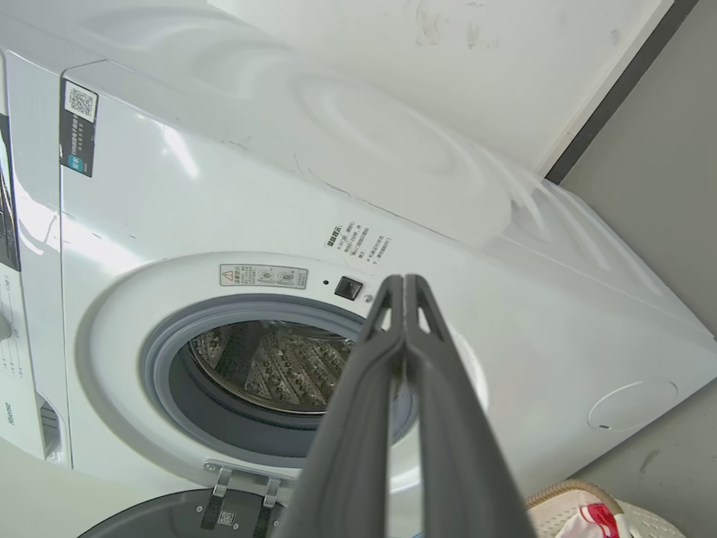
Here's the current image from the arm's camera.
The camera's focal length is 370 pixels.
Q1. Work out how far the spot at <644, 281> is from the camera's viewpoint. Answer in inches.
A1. Somewhere near 18.7 inches.

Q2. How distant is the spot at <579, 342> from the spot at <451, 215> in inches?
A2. Straight line: 7.8 inches.

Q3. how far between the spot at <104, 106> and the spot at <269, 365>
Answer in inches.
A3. Somewhere around 23.5 inches.

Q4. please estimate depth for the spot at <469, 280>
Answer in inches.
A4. About 13.0 inches.

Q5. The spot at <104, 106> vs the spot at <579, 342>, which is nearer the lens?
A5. The spot at <104, 106> is closer.

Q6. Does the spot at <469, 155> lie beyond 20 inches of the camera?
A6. yes

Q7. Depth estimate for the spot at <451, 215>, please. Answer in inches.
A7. Roughly 14.0 inches from the viewpoint.

